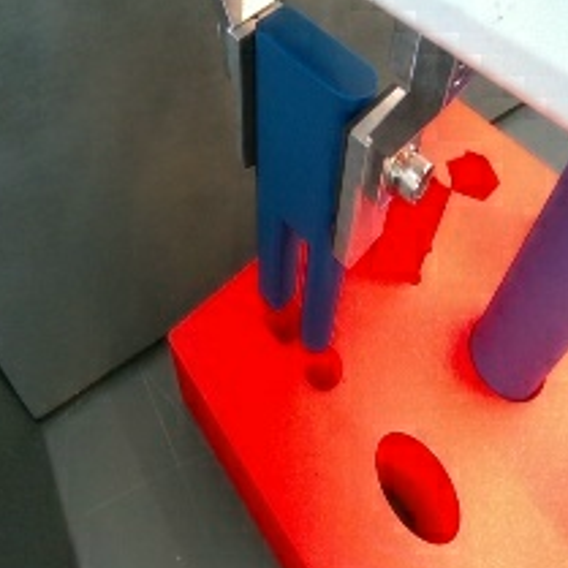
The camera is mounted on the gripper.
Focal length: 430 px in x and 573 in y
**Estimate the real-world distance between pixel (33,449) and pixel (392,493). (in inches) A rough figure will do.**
~7 in.

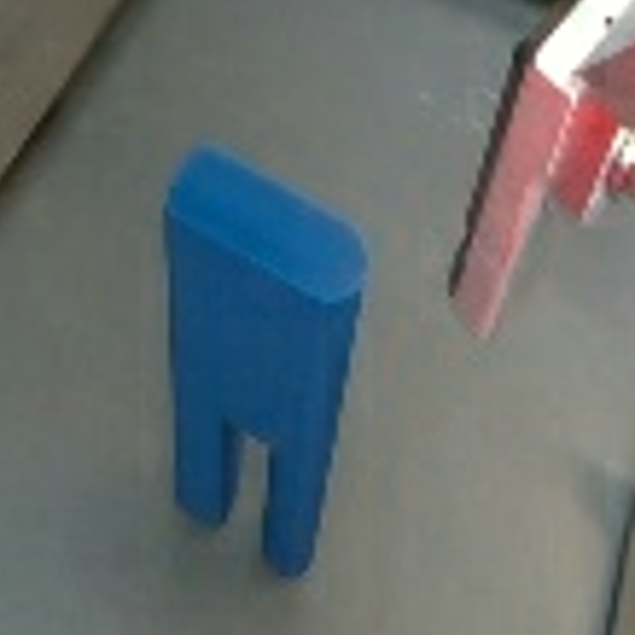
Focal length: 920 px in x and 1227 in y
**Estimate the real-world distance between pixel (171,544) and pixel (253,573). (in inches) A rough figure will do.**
~1 in.

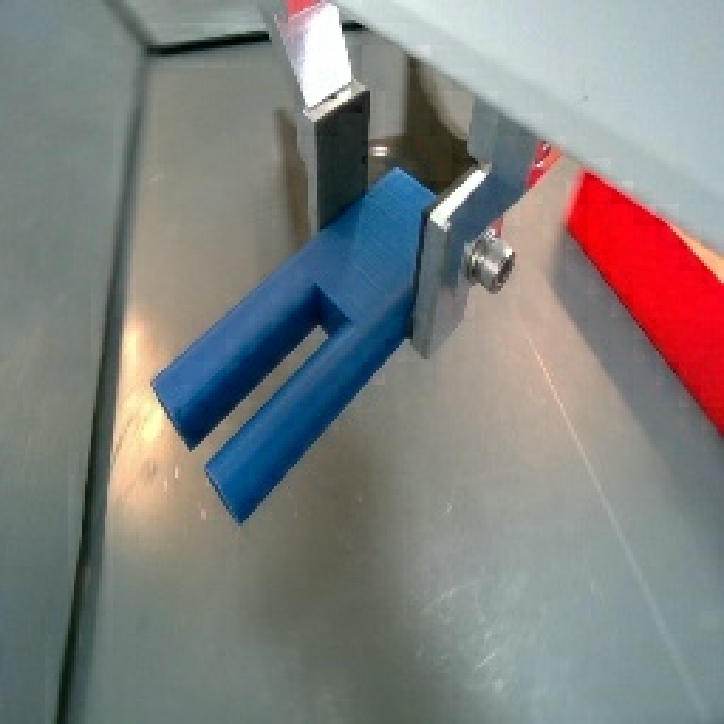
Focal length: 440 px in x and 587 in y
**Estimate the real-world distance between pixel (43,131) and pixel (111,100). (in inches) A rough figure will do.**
~3 in.

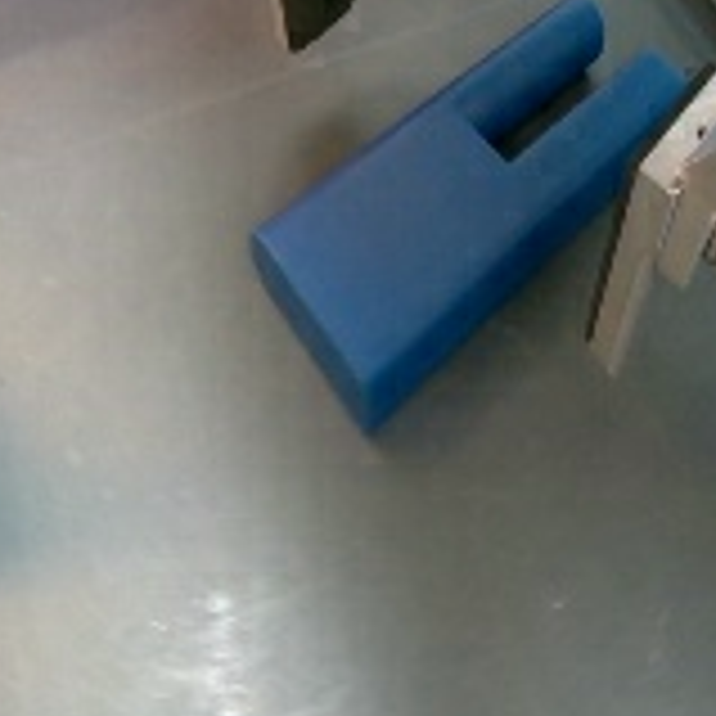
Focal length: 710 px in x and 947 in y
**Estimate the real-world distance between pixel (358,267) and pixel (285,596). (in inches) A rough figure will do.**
~2 in.

